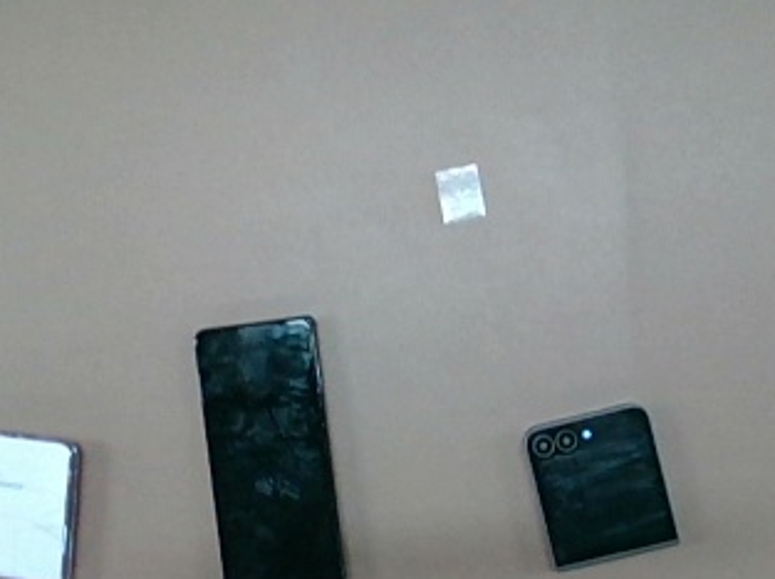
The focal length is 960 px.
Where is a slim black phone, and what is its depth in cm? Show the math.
Position in the image: (271, 466)
Edges: (211, 463), (329, 448)
Span in pixels = √((329 - 211)² + (463 - 448)²) = 119 px
Physical span ≈ 7.0 cm
Depth = focal length · physical span / span in pixels = 960 · 7.0 / 119 = 56.5 cm
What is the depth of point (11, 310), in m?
0.569
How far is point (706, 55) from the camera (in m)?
0.525
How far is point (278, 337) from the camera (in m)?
0.552
